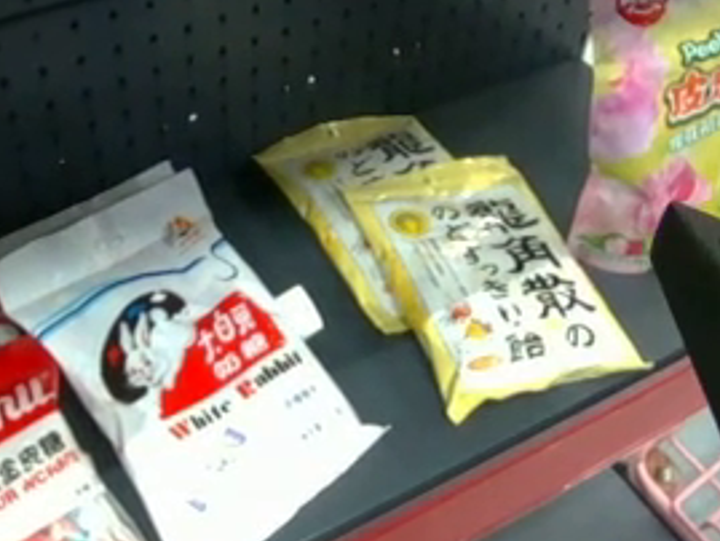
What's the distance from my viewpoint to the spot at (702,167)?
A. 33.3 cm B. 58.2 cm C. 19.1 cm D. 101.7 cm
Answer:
B.
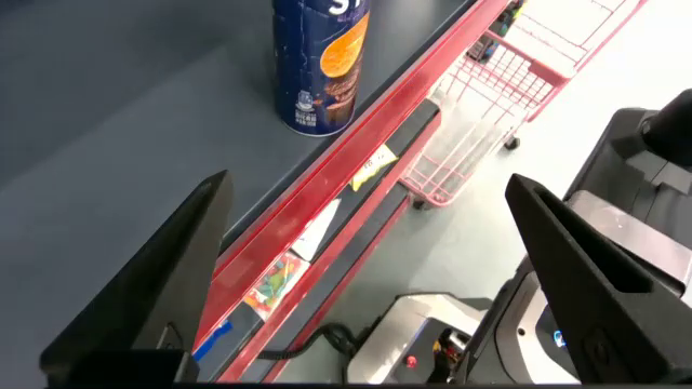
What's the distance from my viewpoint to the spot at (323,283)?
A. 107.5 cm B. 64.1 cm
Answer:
A.
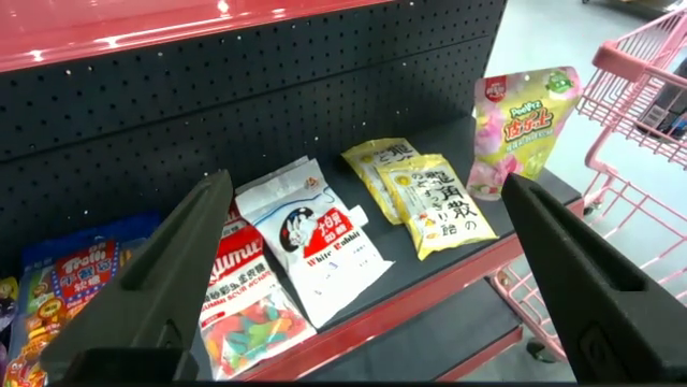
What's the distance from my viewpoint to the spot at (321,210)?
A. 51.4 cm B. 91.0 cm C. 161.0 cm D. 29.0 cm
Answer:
A.
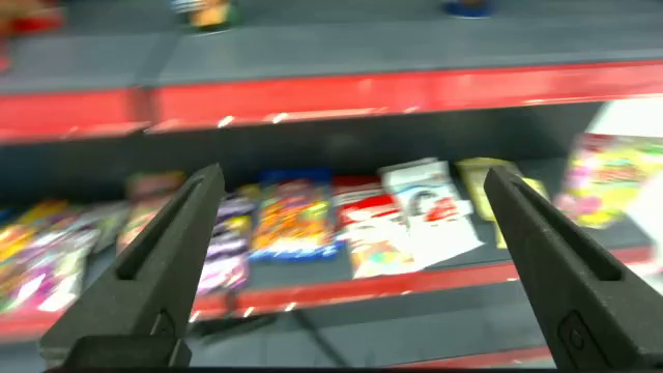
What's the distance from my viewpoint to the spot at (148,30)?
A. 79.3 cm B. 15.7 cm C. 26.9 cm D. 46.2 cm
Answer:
D.
